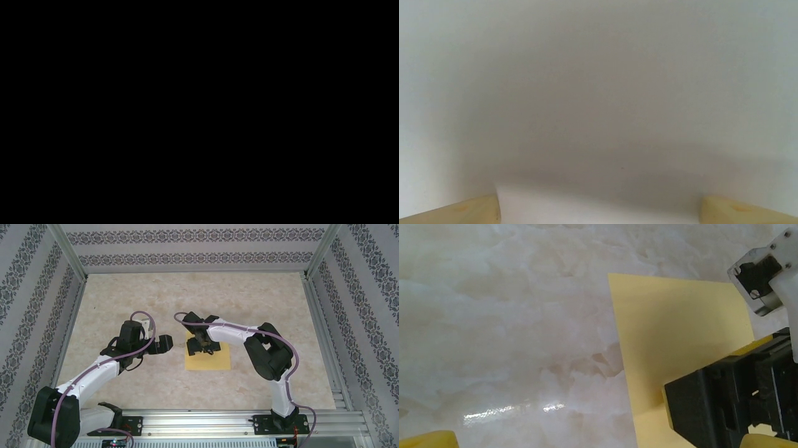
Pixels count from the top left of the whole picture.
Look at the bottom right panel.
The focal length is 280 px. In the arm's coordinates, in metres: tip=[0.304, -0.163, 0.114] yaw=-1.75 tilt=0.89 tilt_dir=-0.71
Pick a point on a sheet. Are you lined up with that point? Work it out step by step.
Sheet: pixel (673, 334)
Where the gripper would land if lowered vertically: (514, 435)
Offset right in the picture ≈ 0.137 m
Offset up in the picture ≈ 0.089 m
Picture right, in the arm's axes = (cos(yaw), sin(yaw)) = (cos(-1.75), sin(-1.75)) = (-0.178, -0.984)
Picture up, in the arm's axes = (-sin(yaw), cos(yaw)) = (0.984, -0.178)
Move = offset right × picture right + offset up × picture up = 0.137 × (-0.178, -0.984) + 0.089 × (0.984, -0.178) = (0.063, -0.151) m
Goal = tip + move = (0.304, -0.163) + (0.063, -0.151) = (0.367, -0.314) m
Distance to move = √(0.063² + (-0.151)²) = 0.164 m
Lined up (within 0.02 m)? 0.164 ≥ 0.02, so no
